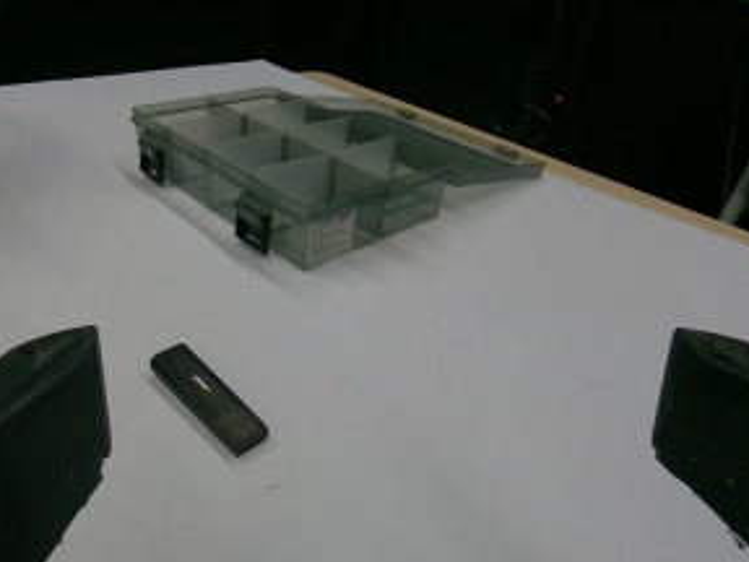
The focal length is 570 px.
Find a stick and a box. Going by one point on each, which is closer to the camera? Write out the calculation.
Stick: pixel (209, 399), depth ≈ 22.7 cm
Box: pixel (302, 162), depth ≈ 34.3 cm
Comparison: 22.7 < 34.3
Closer to the camera: stick
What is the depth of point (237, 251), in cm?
33.7
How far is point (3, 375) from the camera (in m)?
0.068
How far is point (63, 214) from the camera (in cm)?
35.7
